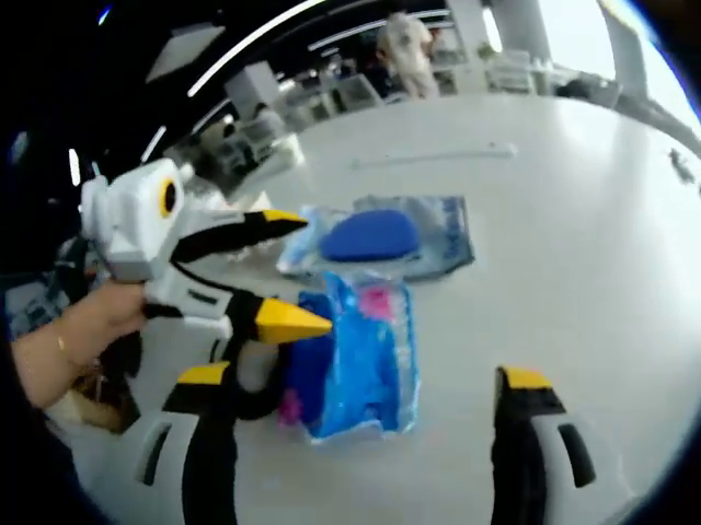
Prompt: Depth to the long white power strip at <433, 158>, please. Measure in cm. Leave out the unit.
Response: 34.6

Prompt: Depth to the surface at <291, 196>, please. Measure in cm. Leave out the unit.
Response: 42.6

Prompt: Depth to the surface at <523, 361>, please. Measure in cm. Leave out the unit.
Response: 12.8

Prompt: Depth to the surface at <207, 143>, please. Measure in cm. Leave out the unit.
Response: 349.1

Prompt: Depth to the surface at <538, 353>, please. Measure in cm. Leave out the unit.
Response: 12.5

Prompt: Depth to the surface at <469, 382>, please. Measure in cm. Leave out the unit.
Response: 13.5

